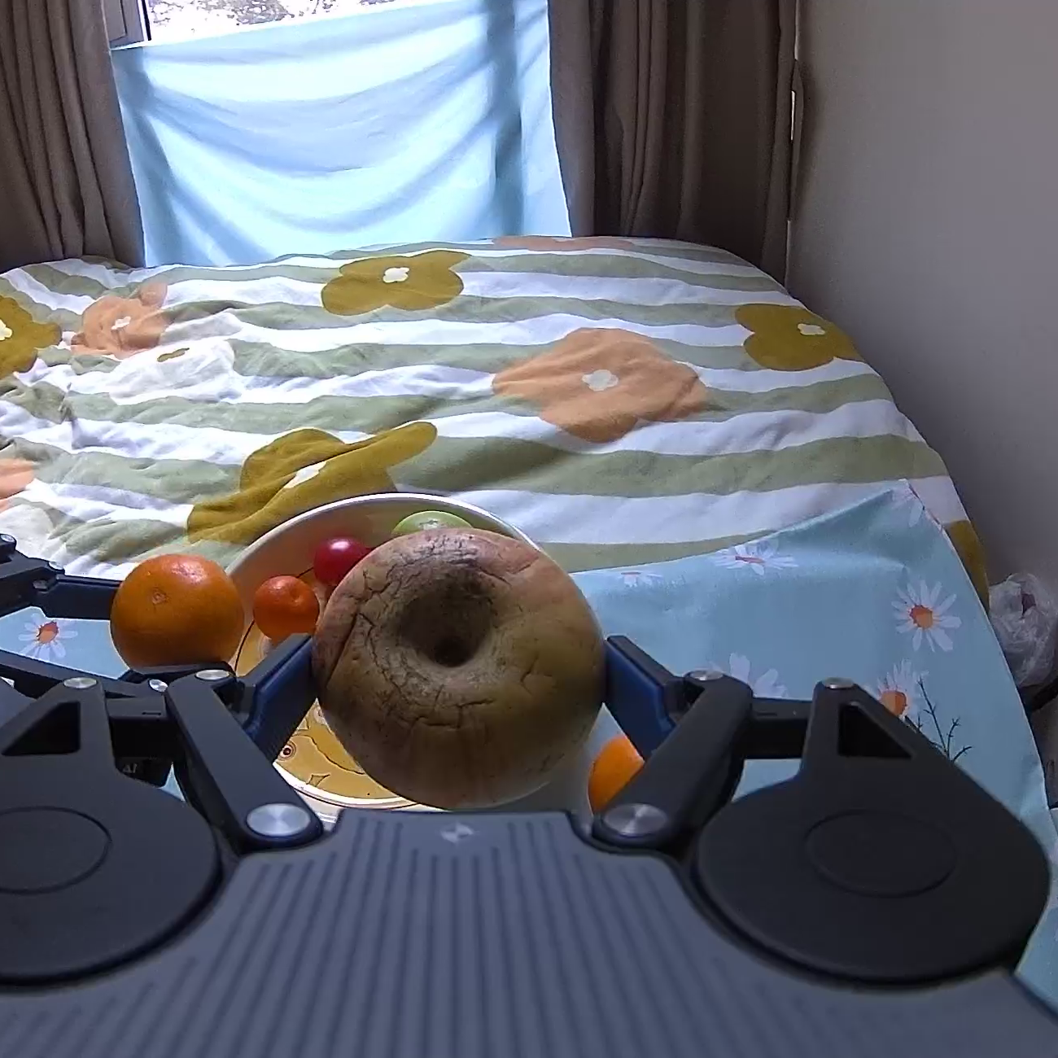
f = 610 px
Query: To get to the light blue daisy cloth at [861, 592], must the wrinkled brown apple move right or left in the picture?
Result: right
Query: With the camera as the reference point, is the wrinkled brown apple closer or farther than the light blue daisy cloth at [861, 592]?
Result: closer
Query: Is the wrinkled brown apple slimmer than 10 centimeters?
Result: yes
